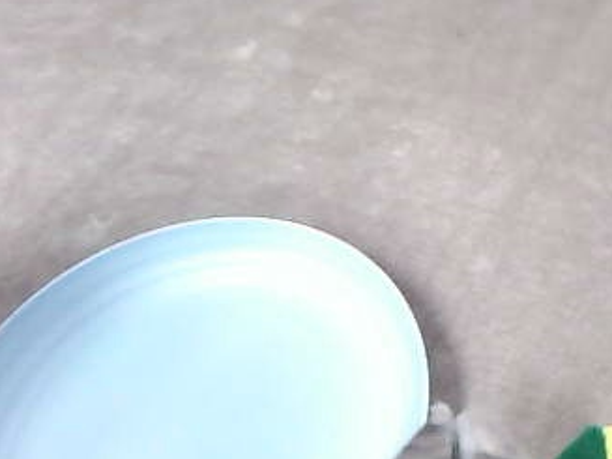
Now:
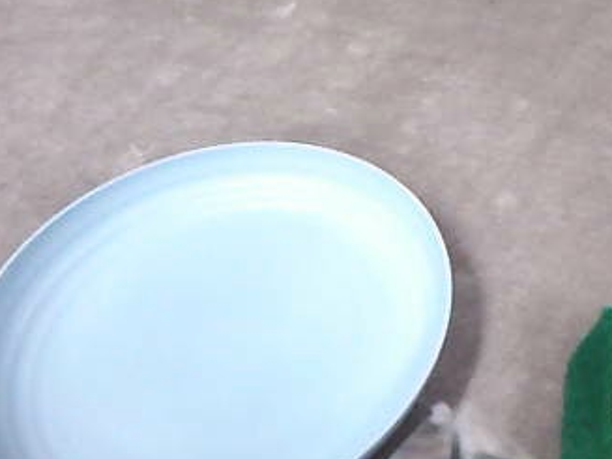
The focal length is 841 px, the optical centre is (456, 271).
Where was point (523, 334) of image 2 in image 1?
[504, 419]
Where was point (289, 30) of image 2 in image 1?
[249, 75]
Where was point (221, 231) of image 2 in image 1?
[189, 314]
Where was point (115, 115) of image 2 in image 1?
[73, 180]
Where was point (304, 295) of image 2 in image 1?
[277, 385]
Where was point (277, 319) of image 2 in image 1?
[251, 414]
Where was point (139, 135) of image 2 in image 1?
[99, 204]
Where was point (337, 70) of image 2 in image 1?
[302, 119]
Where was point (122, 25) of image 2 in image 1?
[75, 74]
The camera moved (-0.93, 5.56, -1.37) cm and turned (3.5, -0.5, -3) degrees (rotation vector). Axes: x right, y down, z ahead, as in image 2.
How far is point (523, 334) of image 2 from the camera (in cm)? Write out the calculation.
Same point in image 1: (504, 419)
Lens distortion: small
With the camera's turn undone = (504, 419) rotated by (-3.5, 0.5, 3) degrees = (503, 475)
Shift in y = 475 - 334 = 141 px
Pixels from centre = 475 - 271 = 204 px
Depth = (focal length × move down - pixels from centre × move ahead) / shift = (841 × 5.56 - 204 × (-1.37)) / 141 = (4675.96 - (-279.48)) / 141 = 4955.44 / 141 = 35.1 cm
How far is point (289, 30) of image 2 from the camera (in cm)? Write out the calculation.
Same point in image 1: (249, 75)
Lens distortion: small
With the camera's turn undone = (249, 75) rotated by (-3.5, 0.5, 3) degrees = (268, 119)
Shift in y = 119 - 30 = 89 px
Pixels from centre = 119 - 271 = -152 px
Depth = (focal length × move down - pixels from centre × move ahead) / shift = (841 × 5.56 - (-152) × (-1.37)) / 89 = (4675.96 - 208.24) / 89 = 4467.72 / 89 = 50.2 cm
